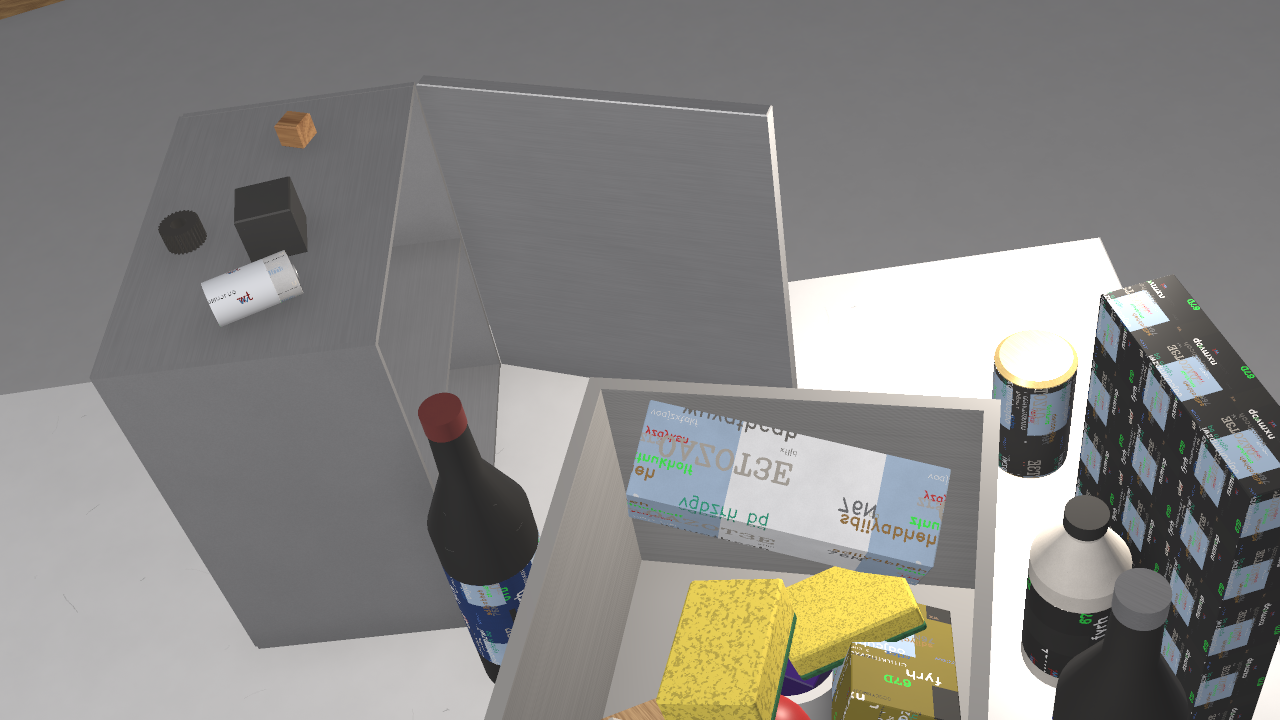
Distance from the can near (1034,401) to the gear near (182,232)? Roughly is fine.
27 inches.
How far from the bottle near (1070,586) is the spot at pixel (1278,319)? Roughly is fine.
68 inches.
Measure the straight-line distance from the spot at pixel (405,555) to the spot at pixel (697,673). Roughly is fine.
12 inches.
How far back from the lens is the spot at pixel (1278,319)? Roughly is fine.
97 inches.
